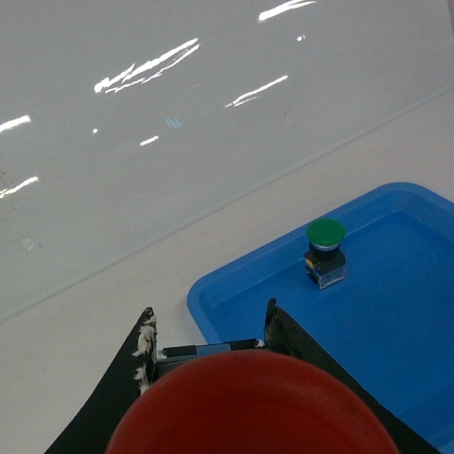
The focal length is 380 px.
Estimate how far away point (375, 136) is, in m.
0.619
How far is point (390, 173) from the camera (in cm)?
54.7
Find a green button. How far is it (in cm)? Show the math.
Location: (325, 232)
Opposite edges: (306, 232), (344, 232)
Span in pixels = 344 - 306 = 38 px
Real span ~ 3.7 cm
Depth = focal length * real span / span in pixels = 380 * 3.7 / 38 = 37.0 cm
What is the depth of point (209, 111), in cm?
55.6
